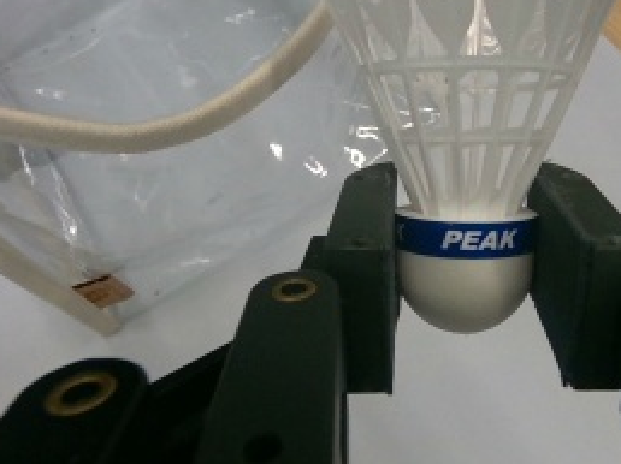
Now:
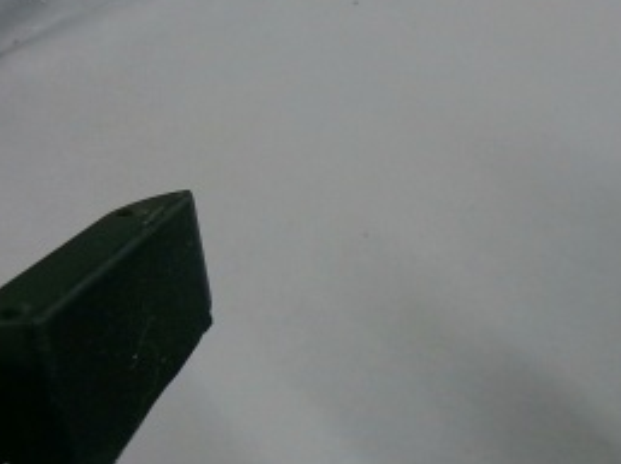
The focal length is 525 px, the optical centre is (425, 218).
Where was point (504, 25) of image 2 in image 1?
[584, 401]
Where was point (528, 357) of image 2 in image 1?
out of view
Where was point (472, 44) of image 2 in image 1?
[554, 419]
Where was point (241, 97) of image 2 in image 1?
[359, 434]
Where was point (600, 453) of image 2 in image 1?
out of view
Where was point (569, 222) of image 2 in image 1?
out of view
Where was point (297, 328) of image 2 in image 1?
out of view
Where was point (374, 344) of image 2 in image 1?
out of view
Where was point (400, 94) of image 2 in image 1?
out of view
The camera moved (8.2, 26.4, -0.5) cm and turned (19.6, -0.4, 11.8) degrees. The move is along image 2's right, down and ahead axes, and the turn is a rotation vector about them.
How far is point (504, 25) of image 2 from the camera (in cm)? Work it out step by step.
Match in image 1: (584, 401)
Lens distortion: small
Corrected for the turn = (584, 401) rotated by (-19.6, 0.4, -11.8) degrees = (681, 591)
Shift in y = 591 − 25 = 566 px
Pixels from centre = 591 − 218 = 373 px
Depth = (focal length × move down − pixels from centre × move ahead) ÷ shift = (525 × 26.4 − 373 × (-0.5)) ÷ 566 = (13860 − (-186.5)) ÷ 566 = 14046.5 ÷ 566 = 24.8 cm
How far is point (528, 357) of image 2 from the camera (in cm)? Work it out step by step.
Match in image 1: out of view, so can't triangulate
Estimated depth ≈ 15.1 cm
